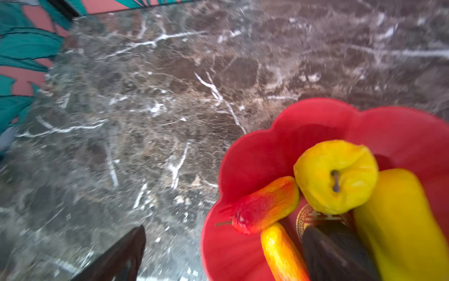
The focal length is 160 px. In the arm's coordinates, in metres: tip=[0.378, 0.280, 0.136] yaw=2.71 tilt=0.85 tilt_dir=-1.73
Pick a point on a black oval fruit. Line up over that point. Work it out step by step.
Black oval fruit: pixel (352, 243)
Where the gripper would land: (241, 222)
Offset right in the picture ≈ 0.094 m
Offset up in the picture ≈ -0.014 m
Picture right, in the arm's axes = (cos(yaw), sin(yaw)) = (cos(2.71), sin(2.71)) = (-0.908, 0.418)
Picture up, in the arm's axes = (-sin(yaw), cos(yaw)) = (-0.418, -0.908)
Move = offset right × picture right + offset up × picture up = 0.094 × (-0.908, 0.418) + (-0.014) × (-0.418, -0.908) = (-0.080, 0.052) m
Target = tip + move = (0.378, 0.280) + (-0.080, 0.052) = (0.298, 0.332) m
Distance to move = √((-0.080)² + 0.052²) = 0.095 m
Already lined up (within 0.02 m)? 0.095 ≥ 0.02, so no
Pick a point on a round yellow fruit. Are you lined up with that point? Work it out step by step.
Round yellow fruit: pixel (335, 175)
Where the gripper would land: (241, 222)
Offset right in the picture ≈ 0.084 m
Offset up in the picture ≈ 0.038 m
Picture right, in the arm's axes = (cos(yaw), sin(yaw)) = (cos(2.71), sin(2.71)) = (-0.908, 0.418)
Picture up, in the arm's axes = (-sin(yaw), cos(yaw)) = (-0.418, -0.908)
Move = offset right × picture right + offset up × picture up = 0.084 × (-0.908, 0.418) + 0.038 × (-0.418, -0.908) = (-0.092, 0.001) m
Target = tip + move = (0.378, 0.280) + (-0.092, 0.001) = (0.286, 0.281) m
Distance to move = √((-0.092)² + 0.001²) = 0.092 m
Lined up (within 0.02 m)? 0.092 ≥ 0.02, so no
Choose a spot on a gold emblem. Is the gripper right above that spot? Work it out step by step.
Gold emblem: pixel (309, 216)
Where the gripper would land: (241, 222)
Offset right in the picture ≈ 0.070 m
Offset up in the picture ≈ 0.003 m
Picture right, in the arm's axes = (cos(yaw), sin(yaw)) = (cos(2.71), sin(2.71)) = (-0.908, 0.418)
Picture up, in the arm's axes = (-sin(yaw), cos(yaw)) = (-0.418, -0.908)
Move = offset right × picture right + offset up × picture up = 0.070 × (-0.908, 0.418) + 0.003 × (-0.418, -0.908) = (-0.065, 0.027) m
Target = tip + move = (0.378, 0.280) + (-0.065, 0.027) = (0.313, 0.307) m
Distance to move = √((-0.065)² + 0.027²) = 0.070 m
Lined up (within 0.02 m)? 0.070 ≥ 0.02, so no
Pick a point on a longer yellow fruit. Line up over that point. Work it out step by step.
Longer yellow fruit: pixel (398, 223)
Where the gripper would land: (241, 222)
Offset right in the picture ≈ 0.124 m
Offset up in the picture ≈ 0.002 m
Picture right, in the arm's axes = (cos(yaw), sin(yaw)) = (cos(2.71), sin(2.71)) = (-0.908, 0.418)
Picture up, in the arm's axes = (-sin(yaw), cos(yaw)) = (-0.418, -0.908)
Move = offset right × picture right + offset up × picture up = 0.124 × (-0.908, 0.418) + 0.002 × (-0.418, -0.908) = (-0.113, 0.050) m
Target = tip + move = (0.378, 0.280) + (-0.113, 0.050) = (0.265, 0.330) m
Distance to move = √((-0.113)² + 0.050²) = 0.124 m
Already lined up (within 0.02 m)? 0.124 ≥ 0.02, so no
